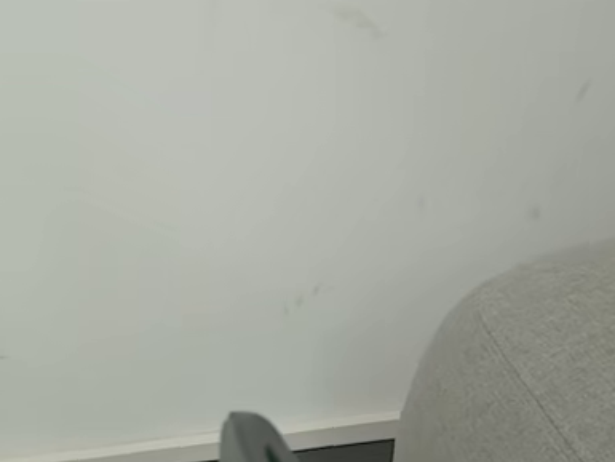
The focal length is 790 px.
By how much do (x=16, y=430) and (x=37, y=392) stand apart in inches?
2.09

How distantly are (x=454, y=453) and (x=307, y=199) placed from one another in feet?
1.05

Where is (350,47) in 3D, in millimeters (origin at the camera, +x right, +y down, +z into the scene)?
(27, -135, 649)

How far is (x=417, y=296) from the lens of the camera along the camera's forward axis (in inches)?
29.11

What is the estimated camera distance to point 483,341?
1.434 feet

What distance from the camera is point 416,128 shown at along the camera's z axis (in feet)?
2.24

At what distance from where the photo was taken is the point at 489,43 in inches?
26.21

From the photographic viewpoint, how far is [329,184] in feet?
2.25

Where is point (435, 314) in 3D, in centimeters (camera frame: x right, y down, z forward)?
(10.9, 7.5, 74.8)

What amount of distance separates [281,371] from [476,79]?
0.29m

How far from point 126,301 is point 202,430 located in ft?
0.53

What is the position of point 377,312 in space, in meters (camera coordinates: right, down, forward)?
(0.060, 0.073, 0.740)

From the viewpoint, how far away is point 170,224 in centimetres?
67.7

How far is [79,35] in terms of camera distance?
61.0 centimetres

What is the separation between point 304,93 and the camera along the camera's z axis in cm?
65.6

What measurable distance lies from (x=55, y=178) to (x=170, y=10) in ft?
0.52

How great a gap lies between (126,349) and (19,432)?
150 millimetres

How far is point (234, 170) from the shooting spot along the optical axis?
0.67 m
